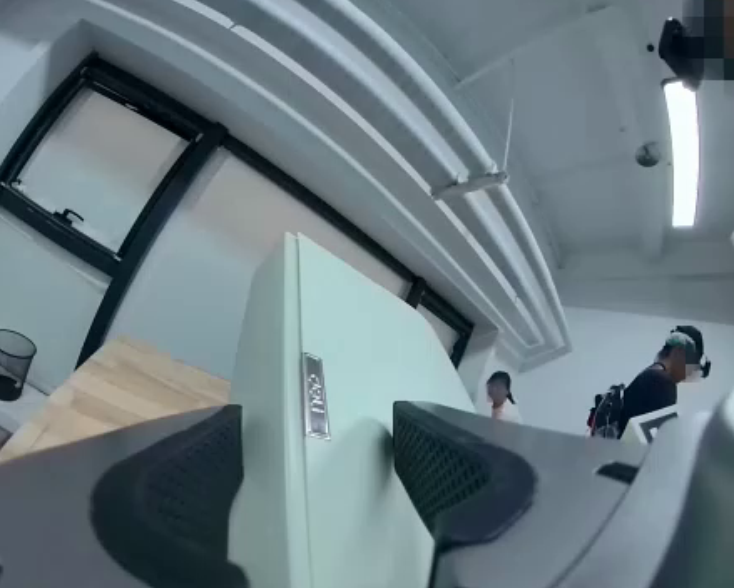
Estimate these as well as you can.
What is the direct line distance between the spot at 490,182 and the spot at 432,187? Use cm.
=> 30.8 cm
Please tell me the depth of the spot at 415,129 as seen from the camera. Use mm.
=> 947 mm
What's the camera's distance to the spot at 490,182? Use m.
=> 0.996 m
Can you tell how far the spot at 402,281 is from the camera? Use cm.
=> 183.6 cm
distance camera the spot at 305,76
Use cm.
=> 83.3 cm
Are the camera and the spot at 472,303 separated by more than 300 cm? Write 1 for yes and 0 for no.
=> 0
